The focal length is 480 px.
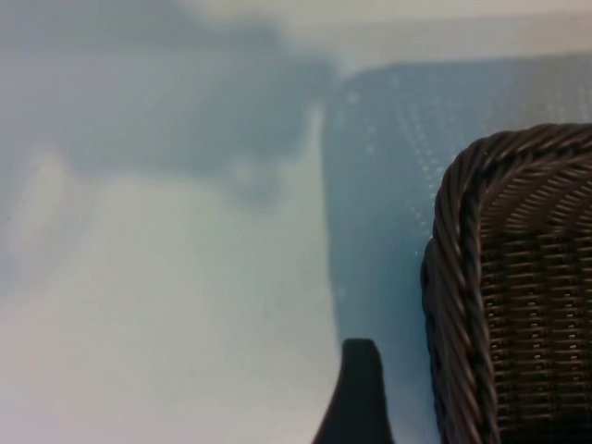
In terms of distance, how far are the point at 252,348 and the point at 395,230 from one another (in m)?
0.129

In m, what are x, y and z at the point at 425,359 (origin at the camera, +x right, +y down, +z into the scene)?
(0.085, 0.103, 0.331)

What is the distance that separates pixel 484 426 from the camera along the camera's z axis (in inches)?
8.91

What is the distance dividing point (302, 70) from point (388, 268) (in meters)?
0.161

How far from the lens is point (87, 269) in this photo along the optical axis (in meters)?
0.325

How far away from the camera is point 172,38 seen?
1.178 feet

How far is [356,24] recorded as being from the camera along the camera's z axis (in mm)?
371

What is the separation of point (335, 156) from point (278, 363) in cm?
15.1

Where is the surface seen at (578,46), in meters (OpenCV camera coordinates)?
(0.219, -0.129, 0.382)

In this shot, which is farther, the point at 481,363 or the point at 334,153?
the point at 334,153

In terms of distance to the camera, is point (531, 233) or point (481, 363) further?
point (531, 233)

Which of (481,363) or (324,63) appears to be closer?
(481,363)

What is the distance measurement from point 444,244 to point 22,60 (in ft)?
1.046

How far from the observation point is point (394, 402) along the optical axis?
12.76 inches

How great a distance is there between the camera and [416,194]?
1.151 ft

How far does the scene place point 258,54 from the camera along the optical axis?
0.362 meters

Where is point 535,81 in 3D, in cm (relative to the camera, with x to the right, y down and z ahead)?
(18.1, -9.9, 37.4)

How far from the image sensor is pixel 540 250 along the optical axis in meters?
0.327

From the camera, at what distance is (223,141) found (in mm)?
348

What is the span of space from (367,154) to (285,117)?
0.218 ft

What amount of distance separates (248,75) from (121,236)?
5.83 inches
